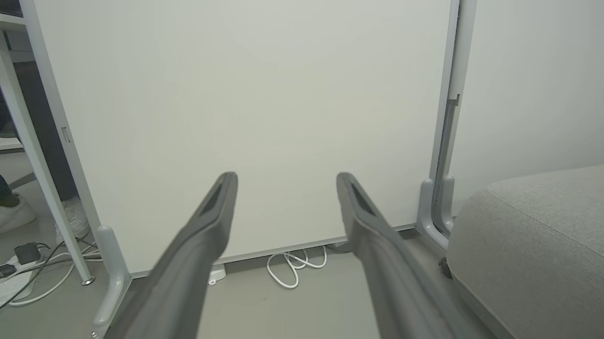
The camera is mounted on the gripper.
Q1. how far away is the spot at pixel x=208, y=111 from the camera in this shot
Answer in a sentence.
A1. The spot at pixel x=208, y=111 lies at roughly 621 mm from the camera.

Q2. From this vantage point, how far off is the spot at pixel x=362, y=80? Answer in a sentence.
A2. Looking through the camera, the spot at pixel x=362, y=80 is about 678 mm away.

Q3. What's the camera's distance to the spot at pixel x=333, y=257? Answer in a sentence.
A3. Along the camera's viewing axis, the spot at pixel x=333, y=257 is 880 mm out.

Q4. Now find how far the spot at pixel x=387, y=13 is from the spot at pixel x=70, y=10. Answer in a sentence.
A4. The distance separating the spot at pixel x=70, y=10 and the spot at pixel x=387, y=13 is roughly 703 mm.

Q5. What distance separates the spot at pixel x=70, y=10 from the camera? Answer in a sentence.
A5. Measured from the camera, the spot at pixel x=70, y=10 is 487 mm away.

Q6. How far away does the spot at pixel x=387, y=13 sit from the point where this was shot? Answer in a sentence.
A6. Measured from the camera, the spot at pixel x=387, y=13 is 629 mm away.

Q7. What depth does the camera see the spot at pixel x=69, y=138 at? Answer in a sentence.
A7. From the lens, the spot at pixel x=69, y=138 is about 573 mm away.

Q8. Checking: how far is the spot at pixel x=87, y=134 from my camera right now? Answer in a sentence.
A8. Measured from the camera, the spot at pixel x=87, y=134 is 579 mm away.

